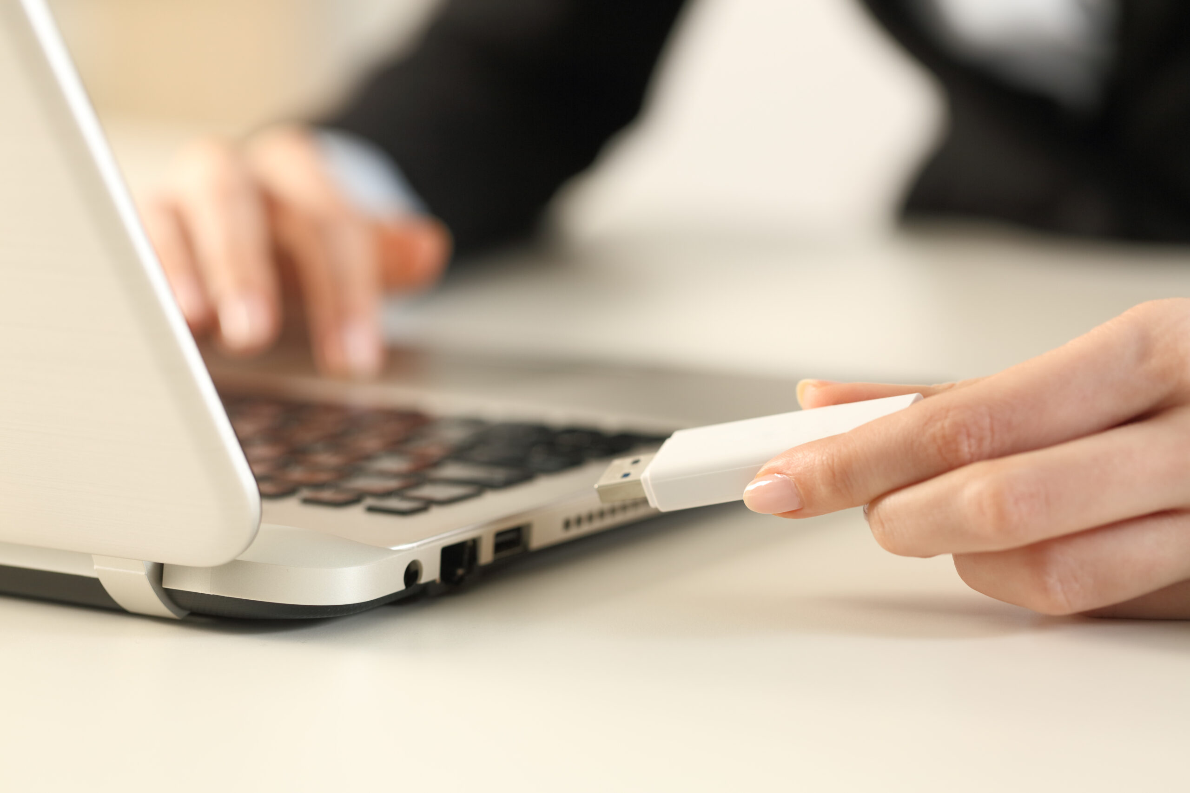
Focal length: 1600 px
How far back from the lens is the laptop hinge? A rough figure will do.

about 39 centimetres

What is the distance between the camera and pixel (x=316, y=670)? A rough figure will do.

about 39 centimetres

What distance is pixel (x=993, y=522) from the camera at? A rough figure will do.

about 38 centimetres

